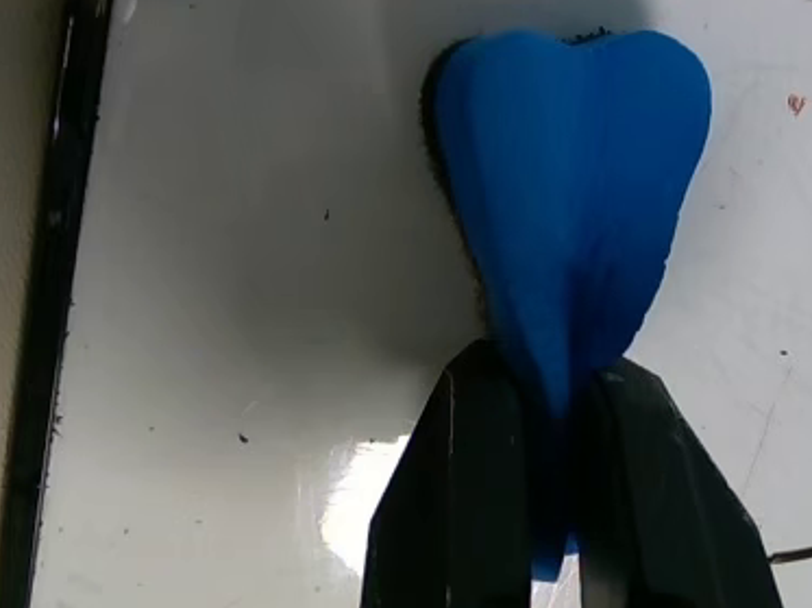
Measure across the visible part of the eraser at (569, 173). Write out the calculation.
Actual size ≈ 4.6 cm
Edge pixels: (569, 42), (569, 412)
Size in pixels = 412 - 42 = 370 px
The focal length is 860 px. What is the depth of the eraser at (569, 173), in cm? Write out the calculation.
Depth = focal length · actual size / size in pixels = 860 · 4.6 / 370 = 10.7 cm
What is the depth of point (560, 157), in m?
0.10
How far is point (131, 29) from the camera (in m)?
0.10
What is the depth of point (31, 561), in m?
0.12
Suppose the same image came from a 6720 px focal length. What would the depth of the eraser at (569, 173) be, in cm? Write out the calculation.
Depth = focal length · actual size / size in pixels = 6720 · 4.6 / 370 = 83.5 cm
